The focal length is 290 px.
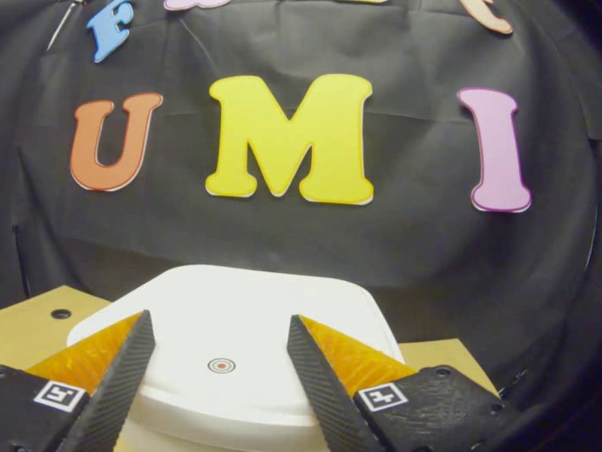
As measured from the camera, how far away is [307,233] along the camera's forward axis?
560 mm

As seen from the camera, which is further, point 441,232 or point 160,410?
point 441,232

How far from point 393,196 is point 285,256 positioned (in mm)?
257

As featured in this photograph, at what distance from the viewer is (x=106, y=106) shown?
0.562 metres

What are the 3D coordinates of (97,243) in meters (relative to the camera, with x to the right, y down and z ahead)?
(-0.544, 0.060, 0.603)

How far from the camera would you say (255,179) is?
562 millimetres

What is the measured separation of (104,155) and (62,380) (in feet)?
2.415

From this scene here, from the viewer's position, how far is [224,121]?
0.548 metres

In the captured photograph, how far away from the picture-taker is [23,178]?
0.572 m

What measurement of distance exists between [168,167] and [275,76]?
34.2 centimetres

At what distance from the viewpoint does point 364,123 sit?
1.709 feet

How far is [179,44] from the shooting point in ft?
1.737

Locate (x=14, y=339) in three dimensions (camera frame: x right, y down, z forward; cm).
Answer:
(-56.9, 29.9, 29.3)

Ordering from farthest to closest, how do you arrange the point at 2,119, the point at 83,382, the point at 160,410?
the point at 2,119, the point at 160,410, the point at 83,382

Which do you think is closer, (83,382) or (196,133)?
(83,382)

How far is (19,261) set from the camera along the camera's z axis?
23.21 inches

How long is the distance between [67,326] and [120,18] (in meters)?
1.089

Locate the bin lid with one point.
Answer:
[229,326]
